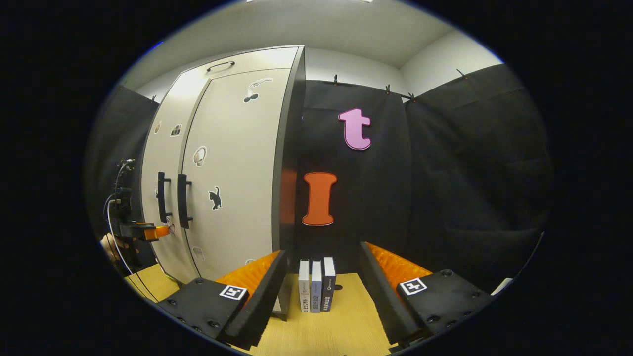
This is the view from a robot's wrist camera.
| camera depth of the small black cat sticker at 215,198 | 30.4 cm. |
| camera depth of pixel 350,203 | 83.6 cm. |
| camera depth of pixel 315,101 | 86.6 cm. |
